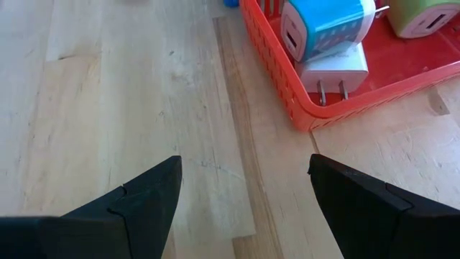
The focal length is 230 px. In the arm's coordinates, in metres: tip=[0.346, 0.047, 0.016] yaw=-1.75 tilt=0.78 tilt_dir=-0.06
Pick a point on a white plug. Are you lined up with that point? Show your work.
White plug: pixel (334, 72)
Spot straight below the gripper: (253, 181)
Offset right in the image ≈ 0.046 m
Offset up in the image ≈ 0.053 m
Image right, in the arm's axes = (cos(yaw), sin(yaw)) = (cos(-1.75), sin(-1.75)) = (-0.178, -0.984)
Image up, in the arm's axes = (-sin(yaw), cos(yaw)) = (0.984, -0.178)
Move = offset right * image right + offset up * image up = 0.046 * (-0.178, -0.984) + 0.053 * (0.984, -0.178) = (0.044, -0.055) m
New position = tip + move = (0.346, 0.047) + (0.044, -0.055) = (0.390, -0.008) m
Length of the move = sqrt(0.044^2 + (-0.055)^2) = 0.070 m
Lined up (within 0.02 m)? 0.070 >= 0.02, so no
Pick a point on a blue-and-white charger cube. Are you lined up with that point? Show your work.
Blue-and-white charger cube: pixel (324, 26)
Spot straight below the gripper: (253, 181)
Offset right in the image ≈ 0.036 m
Offset up in the image ≈ 0.060 m
Image right, in the arm's axes = (cos(yaw), sin(yaw)) = (cos(-1.75), sin(-1.75)) = (-0.178, -0.984)
Image up, in the arm's axes = (-sin(yaw), cos(yaw)) = (0.984, -0.178)
Move = offset right * image right + offset up * image up = 0.036 * (-0.178, -0.984) + 0.060 * (0.984, -0.178) = (0.053, -0.046) m
New position = tip + move = (0.346, 0.047) + (0.053, -0.046) = (0.399, 0.001) m
Length of the move = sqrt(0.053^2 + (-0.046)^2) = 0.070 m
Lined up (within 0.02 m)? 0.070 >= 0.02, so no
